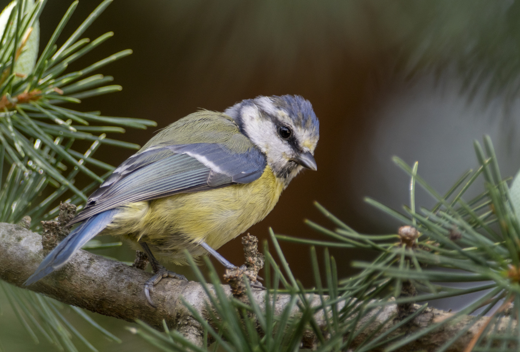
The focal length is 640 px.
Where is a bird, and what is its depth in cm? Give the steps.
Position in the image: (197, 184)
Edges: (26, 280), (315, 117)
Apparent span = √((315 − 26)² + (280 − 117)²) = 332 px
True span ≈ 10.8 cm
Distance from the camera = focal length × true span ÷ apparent span = 640 × 10.8 ÷ 332 = 20.8 cm
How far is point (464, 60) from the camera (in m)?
0.189
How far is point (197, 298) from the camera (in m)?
0.161
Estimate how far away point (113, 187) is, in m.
0.188
